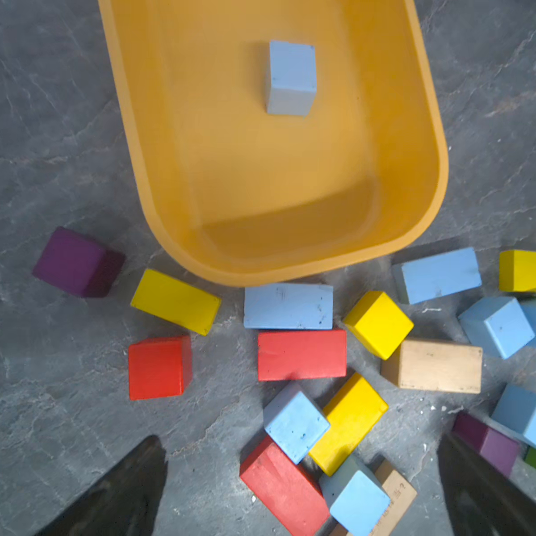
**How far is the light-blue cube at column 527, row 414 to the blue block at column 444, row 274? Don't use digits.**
Four inches.

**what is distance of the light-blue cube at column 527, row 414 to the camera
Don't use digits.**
Eight inches.

